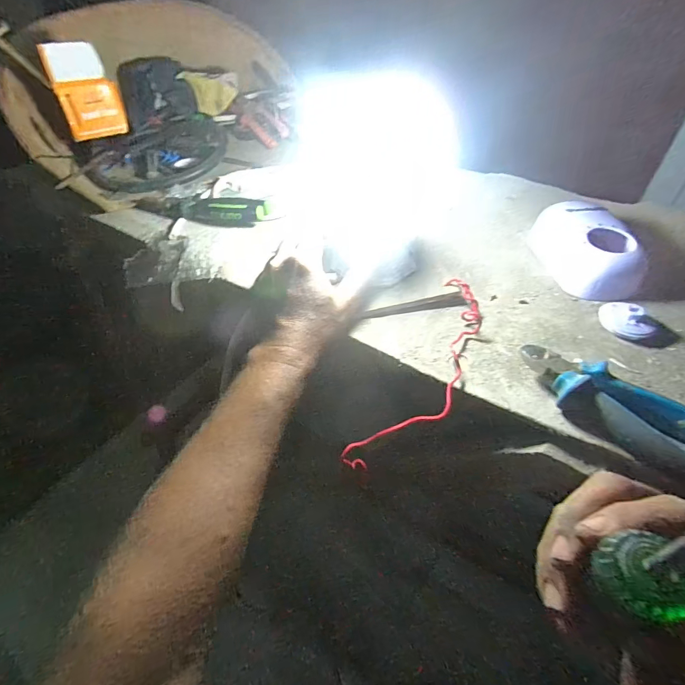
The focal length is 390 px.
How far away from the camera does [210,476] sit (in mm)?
235

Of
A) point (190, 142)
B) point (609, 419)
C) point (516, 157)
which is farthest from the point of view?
point (516, 157)

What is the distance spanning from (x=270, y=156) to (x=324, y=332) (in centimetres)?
43.5

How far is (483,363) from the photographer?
33.0 cm

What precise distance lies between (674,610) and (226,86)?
81.4 cm

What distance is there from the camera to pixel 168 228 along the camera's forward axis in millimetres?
462

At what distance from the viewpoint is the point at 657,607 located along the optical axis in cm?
14.8

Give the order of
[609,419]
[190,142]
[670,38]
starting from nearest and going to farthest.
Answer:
[609,419] < [190,142] < [670,38]

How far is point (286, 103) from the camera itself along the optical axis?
0.615 m

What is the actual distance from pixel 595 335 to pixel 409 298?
16.2 cm

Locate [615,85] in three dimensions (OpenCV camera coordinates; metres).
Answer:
(0.536, -0.508, 0.794)

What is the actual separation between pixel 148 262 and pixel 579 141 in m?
0.916

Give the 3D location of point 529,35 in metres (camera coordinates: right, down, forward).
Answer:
(0.431, -0.712, 0.921)

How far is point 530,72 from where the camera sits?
940 mm

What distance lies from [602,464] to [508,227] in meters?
0.299

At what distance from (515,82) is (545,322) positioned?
904 millimetres

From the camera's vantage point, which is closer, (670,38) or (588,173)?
(670,38)

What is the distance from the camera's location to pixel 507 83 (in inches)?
39.07

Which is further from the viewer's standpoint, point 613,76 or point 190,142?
point 613,76

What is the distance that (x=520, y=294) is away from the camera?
0.397 m

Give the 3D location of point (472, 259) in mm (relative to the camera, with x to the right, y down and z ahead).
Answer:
(140, -91, 429)

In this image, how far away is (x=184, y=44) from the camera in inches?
27.53

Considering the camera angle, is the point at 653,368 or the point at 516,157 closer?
the point at 653,368
